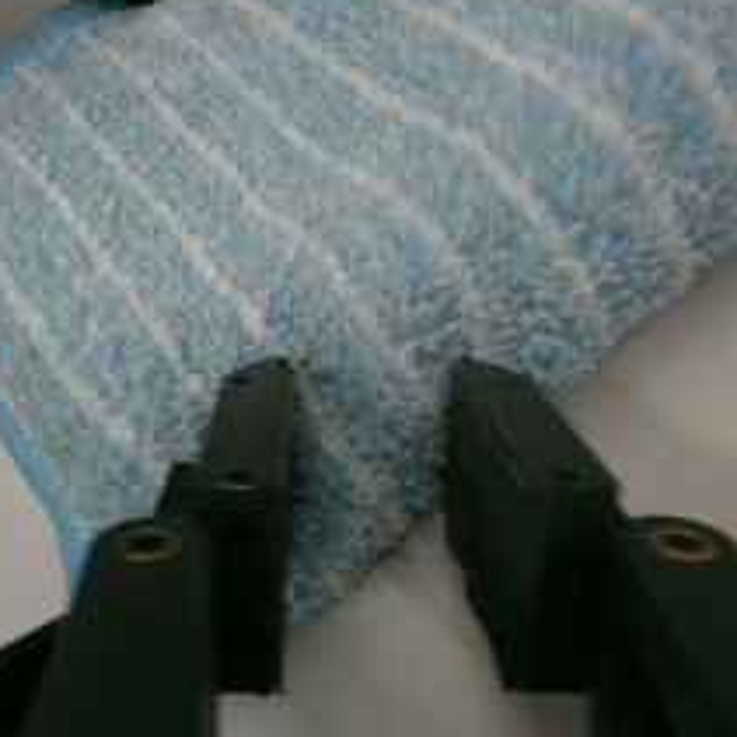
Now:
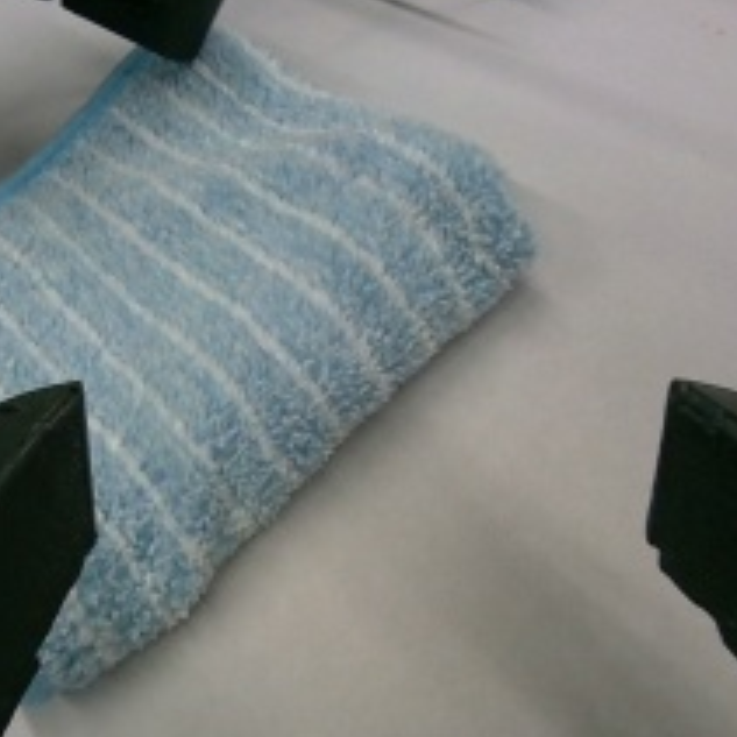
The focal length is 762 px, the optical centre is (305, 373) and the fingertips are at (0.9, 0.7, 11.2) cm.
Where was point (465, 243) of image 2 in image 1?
out of view
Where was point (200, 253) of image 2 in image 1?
[392, 50]
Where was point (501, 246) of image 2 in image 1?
out of view
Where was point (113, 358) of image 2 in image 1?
[261, 205]
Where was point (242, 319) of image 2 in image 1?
[470, 149]
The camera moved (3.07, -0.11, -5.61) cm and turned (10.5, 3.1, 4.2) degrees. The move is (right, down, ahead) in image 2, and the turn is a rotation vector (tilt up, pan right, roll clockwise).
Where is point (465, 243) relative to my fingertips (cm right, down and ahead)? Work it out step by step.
In image 1: out of view, so can't triangulate
Depth by eye ≈ 17.2 cm
Right of the camera = (x - centre x) × depth / focal length = (465 - 305) × 17.2 / 762 = 3.6 cm
Down from the camera = (y - centre y) × depth / focal length = (243 - 373) × 17.2 / 762 = -2.9 cm
Offset = (right, down, depth) - fingertips = (3.6, -2.9, 17.2) - (0.9, 0.7, 11.2) = (2.7, -3.6, 6.0) cm
Between the fingers? no
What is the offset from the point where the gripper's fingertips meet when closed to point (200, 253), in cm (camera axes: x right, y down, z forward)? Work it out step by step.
In image 1: (392, 50)
Lens distortion: small
Corrected for the turn = (392, 50) rotated by (-10.5, -3.1, -4.2) degrees = (329, 202)
Disparity in x = 329 - 200 = 129 px
Pixels from centre = 329 - 305 = 24 px
Depth = (focal length × move right - pixels from centre × move ahead) / disparity = (762 × 3.07 - 24 × (-5.61)) / 129 = (2339.34 - (-134.64)) / 129 = 2473.98 / 129 = 19.2 cm
Right of the camera = (x - centre x) × depth / focal length = (200 - 305) × 19.2 / 762 = -2.6 cm
Down from the camera = (y - centre y) × depth / focal length = (253 - 373) × 19.2 / 762 = -3.0 cm
Offset = (right, down, depth) - fingertips = (-2.6, -3.0, 19.2) - (0.9, 0.7, 11.2) = (-3.5, -3.7, 8.0) cm
Between the fingers? no
